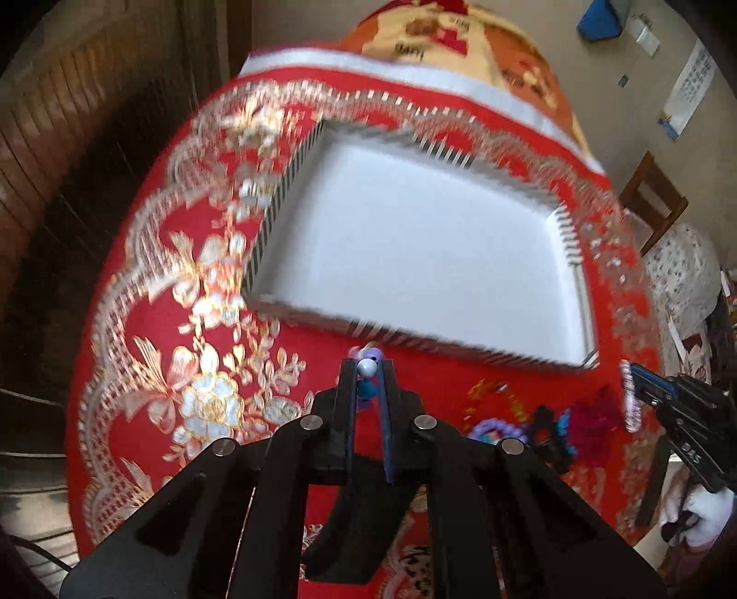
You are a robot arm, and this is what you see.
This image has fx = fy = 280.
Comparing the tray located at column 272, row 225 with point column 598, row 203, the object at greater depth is point column 598, row 203.
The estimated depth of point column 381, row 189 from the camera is 278 mm.
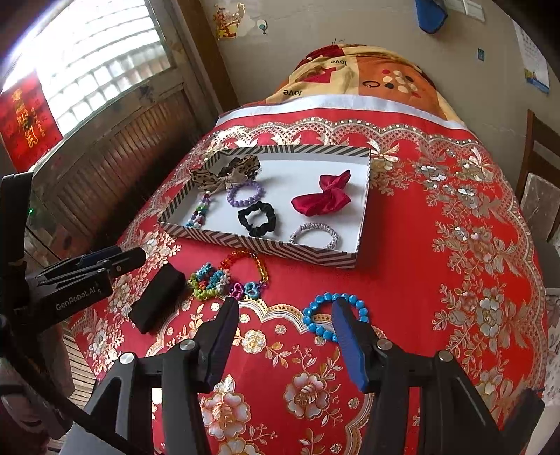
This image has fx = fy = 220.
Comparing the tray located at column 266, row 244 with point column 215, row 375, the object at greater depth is the tray located at column 266, row 244.
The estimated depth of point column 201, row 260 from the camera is 307 mm.
